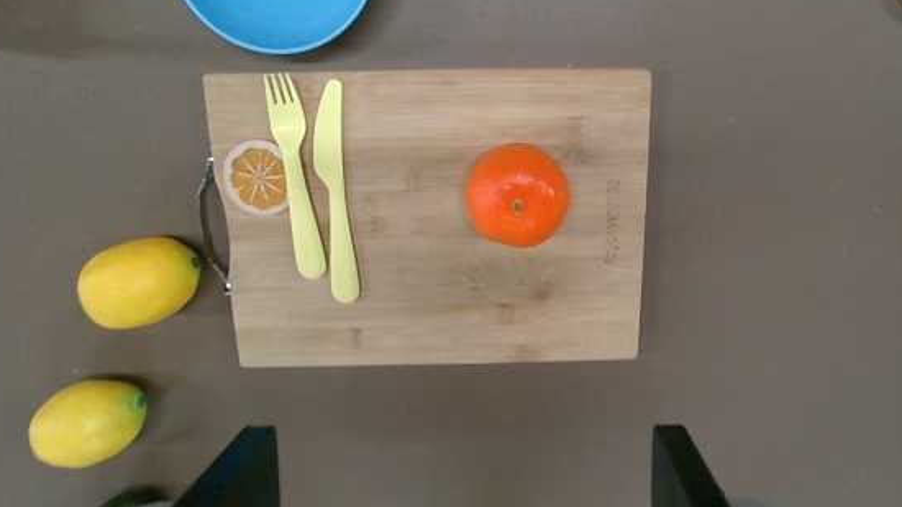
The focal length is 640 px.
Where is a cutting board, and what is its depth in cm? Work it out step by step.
Location: (453, 297)
Edges: (227, 220), (643, 214)
Size in the image = √((643 − 227)² + (220 − 214)²) = 416 px
True size ≈ 32.2 cm
Distance = focal length × true size / size in the image = 640 × 32.2 / 416 = 49.5 cm
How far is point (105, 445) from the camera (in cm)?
49.5
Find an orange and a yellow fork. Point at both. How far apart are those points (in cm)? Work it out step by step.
Orange: pixel (519, 192), depth ≈ 43.2 cm
Yellow fork: pixel (281, 94), depth ≈ 46.2 cm
Difference in the image plane ≈ 18.7 cm
Depth difference = 46.2 − 43.2 = 3.0 cm
Distance = √(difference in the image plane² + depth difference²) = √(18.7² + 3.0²) = 18.9 cm
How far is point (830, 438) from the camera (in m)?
0.571
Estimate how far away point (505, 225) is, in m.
0.437
